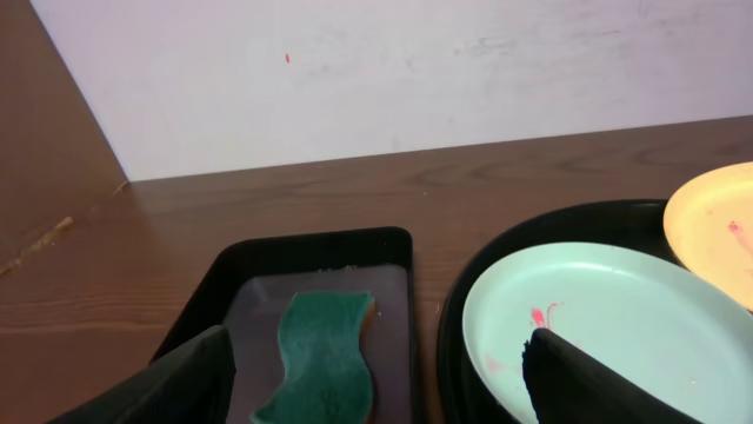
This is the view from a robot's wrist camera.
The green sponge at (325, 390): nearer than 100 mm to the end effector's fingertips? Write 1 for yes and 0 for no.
0
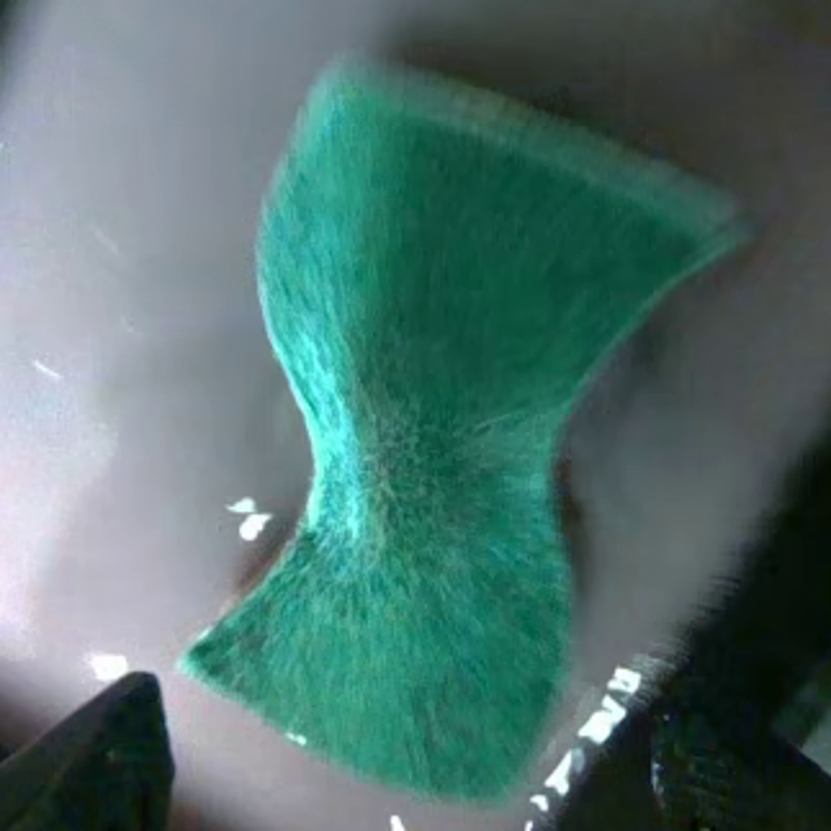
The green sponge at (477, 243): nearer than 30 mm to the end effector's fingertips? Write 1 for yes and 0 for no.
0
